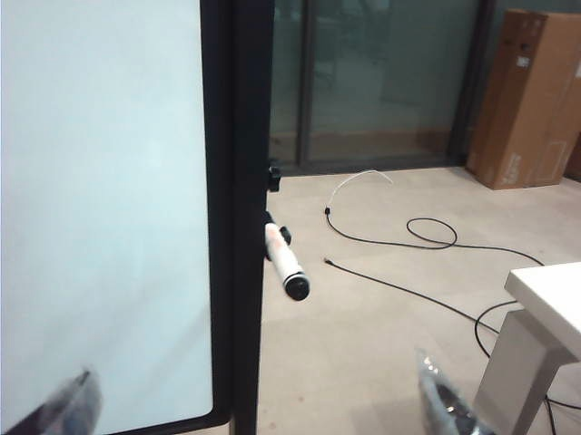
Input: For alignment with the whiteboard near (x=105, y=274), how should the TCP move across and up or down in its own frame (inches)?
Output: Move the gripper 4.6 inches left and 3.6 inches down.
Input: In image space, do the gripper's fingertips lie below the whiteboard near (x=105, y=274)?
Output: Yes.
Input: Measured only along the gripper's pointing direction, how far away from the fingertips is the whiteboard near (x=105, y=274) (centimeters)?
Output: Estimated 14.6 centimeters.
